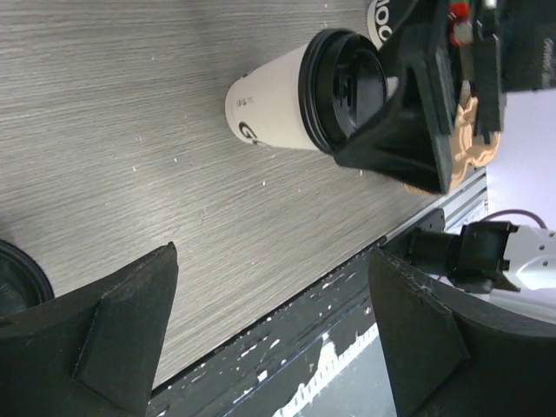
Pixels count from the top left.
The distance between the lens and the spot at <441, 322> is 83 millimeters.
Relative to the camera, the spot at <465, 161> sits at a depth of 493 millimeters.
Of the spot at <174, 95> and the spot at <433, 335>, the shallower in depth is the spot at <433, 335>.
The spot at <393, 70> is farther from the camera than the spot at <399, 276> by 176 millimeters.
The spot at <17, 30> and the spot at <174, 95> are 106 millimeters apart.
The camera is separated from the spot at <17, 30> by 228 millimeters.
